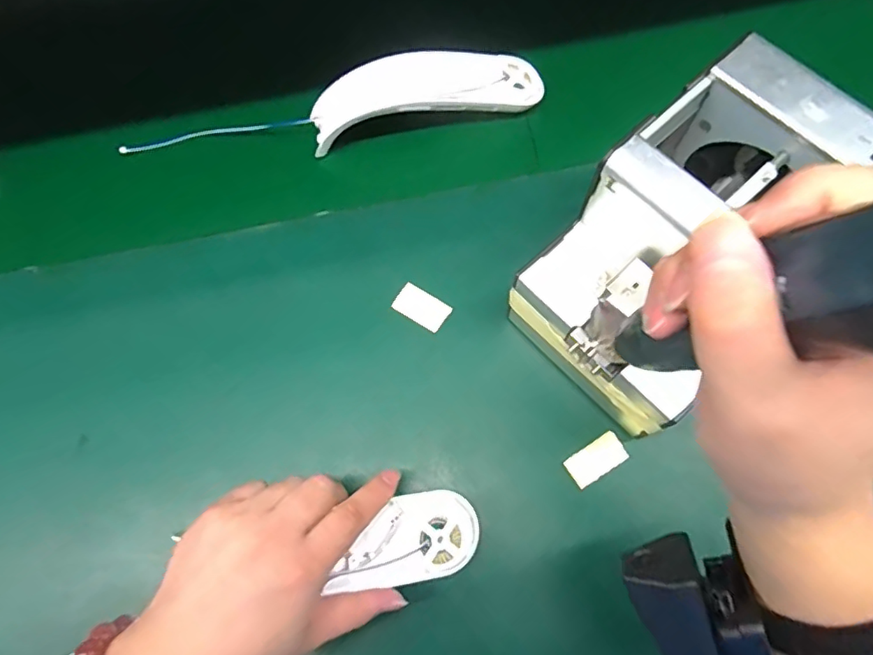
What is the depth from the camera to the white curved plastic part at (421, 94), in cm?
45.9
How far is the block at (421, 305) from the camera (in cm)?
41.3
